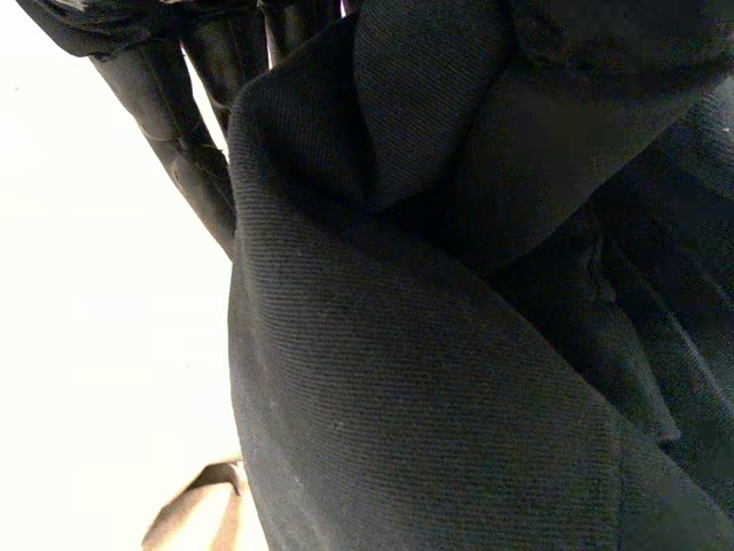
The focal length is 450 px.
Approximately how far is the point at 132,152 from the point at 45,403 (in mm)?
342

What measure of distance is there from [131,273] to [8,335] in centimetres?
15.7

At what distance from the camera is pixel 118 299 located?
1.939 feet

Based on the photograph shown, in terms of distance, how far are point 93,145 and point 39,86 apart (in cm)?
8.1

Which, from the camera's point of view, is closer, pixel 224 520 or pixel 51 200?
pixel 224 520

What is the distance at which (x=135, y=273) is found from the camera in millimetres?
595

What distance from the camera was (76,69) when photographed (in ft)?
1.75

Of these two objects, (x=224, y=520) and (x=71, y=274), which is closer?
(x=224, y=520)

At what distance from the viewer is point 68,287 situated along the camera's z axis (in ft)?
1.86

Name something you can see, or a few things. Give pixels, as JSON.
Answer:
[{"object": "cloth", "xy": [436, 346]}]

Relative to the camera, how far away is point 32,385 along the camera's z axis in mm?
565

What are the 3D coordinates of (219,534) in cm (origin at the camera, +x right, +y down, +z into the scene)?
(-9.7, 16.7, 29.2)

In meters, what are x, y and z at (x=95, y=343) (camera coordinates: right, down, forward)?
(-0.358, 0.085, 0.587)

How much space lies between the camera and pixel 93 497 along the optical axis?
31.3 cm

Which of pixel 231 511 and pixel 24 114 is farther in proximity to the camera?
pixel 24 114

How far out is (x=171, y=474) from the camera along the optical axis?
0.994 feet

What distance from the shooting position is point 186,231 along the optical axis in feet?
2.01

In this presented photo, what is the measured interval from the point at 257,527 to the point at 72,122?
51.6 cm
